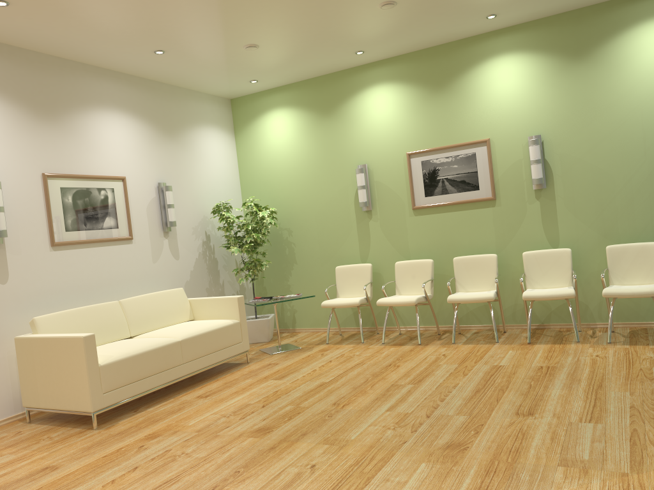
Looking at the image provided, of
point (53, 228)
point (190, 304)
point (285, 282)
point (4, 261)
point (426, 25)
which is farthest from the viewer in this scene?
point (285, 282)

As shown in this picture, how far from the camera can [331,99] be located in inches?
287

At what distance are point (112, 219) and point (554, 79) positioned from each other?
16.2 ft

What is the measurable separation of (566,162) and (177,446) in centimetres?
476

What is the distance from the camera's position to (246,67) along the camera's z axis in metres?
6.63

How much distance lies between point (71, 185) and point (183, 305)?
5.62ft

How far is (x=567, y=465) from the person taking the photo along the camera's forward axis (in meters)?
2.92

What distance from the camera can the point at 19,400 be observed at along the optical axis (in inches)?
195

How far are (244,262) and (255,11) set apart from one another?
3355 millimetres

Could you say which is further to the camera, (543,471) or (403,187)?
(403,187)

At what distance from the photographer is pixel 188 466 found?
3461mm

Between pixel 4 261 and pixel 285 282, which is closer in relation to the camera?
pixel 4 261

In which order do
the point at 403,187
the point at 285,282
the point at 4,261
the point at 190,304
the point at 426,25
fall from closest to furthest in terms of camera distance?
the point at 4,261 → the point at 426,25 → the point at 190,304 → the point at 403,187 → the point at 285,282

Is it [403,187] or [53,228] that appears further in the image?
[403,187]

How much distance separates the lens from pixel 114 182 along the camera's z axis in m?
6.08

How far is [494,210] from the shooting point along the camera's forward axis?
644 centimetres

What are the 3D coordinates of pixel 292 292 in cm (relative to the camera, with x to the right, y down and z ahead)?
(-44, 60, 716)

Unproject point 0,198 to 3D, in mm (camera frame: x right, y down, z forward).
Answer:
(-2784, -401, 4836)

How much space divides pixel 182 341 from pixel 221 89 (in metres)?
3.66

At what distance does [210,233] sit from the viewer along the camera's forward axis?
7405 millimetres

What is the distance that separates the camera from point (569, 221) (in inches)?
239

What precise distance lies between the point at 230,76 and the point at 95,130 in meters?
1.81

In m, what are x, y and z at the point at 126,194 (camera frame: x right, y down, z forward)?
(-2.19, -0.56, 6.19)
